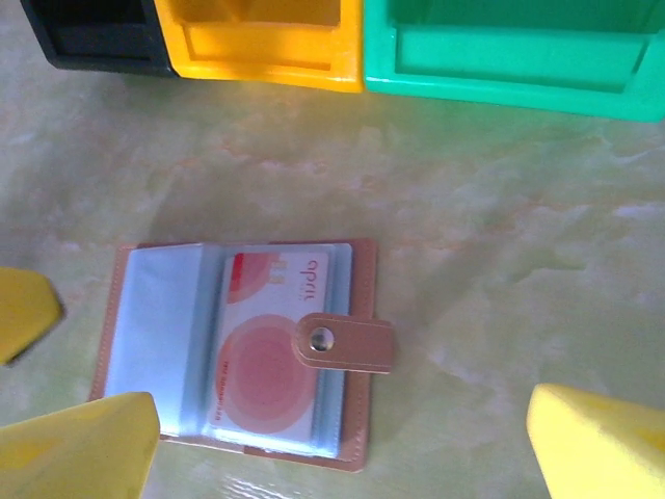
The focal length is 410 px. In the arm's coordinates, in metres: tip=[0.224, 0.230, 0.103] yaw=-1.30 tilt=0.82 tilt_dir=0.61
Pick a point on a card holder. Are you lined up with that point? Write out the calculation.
Card holder: at (351, 343)
Spot straight below the gripper: (414, 396)
Gap right in the image ≈ -0.018 m
Gap up in the image ≈ 0.022 m
Image right, in the arm's axes = (cos(yaw), sin(yaw)) = (cos(-1.30), sin(-1.30)) = (0.267, -0.964)
Image up, in the arm's axes = (-sin(yaw), cos(yaw)) = (0.964, 0.267)
Move = gap right * image right + gap up * image up = -0.018 * (0.267, -0.964) + 0.022 * (0.964, 0.267) = (0.016, 0.023) m
Target = tip + move = (0.224, 0.230) + (0.016, 0.023) = (0.240, 0.253) m
Distance to move = sqrt(0.016^2 + 0.023^2) = 0.028 m
Lined up (within 0.02 m)? 0.028 >= 0.02, so no
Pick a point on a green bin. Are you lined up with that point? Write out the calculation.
Green bin: at (574, 56)
Spot straight below the gripper: (414, 396)
Gap right in the image ≈ 0.078 m
Gap up in the image ≈ 0.121 m
Image right, in the arm's axes = (cos(yaw), sin(yaw)) = (cos(-1.30), sin(-1.30)) = (0.267, -0.964)
Image up, in the arm's axes = (-sin(yaw), cos(yaw)) = (0.964, 0.267)
Move = gap right * image right + gap up * image up = 0.078 * (0.267, -0.964) + 0.121 * (0.964, 0.267) = (0.137, -0.043) m
Target = tip + move = (0.224, 0.230) + (0.137, -0.043) = (0.361, 0.187) m
Distance to move = sqrt(0.137^2 + (-0.043)^2) = 0.144 m
Lined up (within 0.02 m)? 0.144 >= 0.02, so no
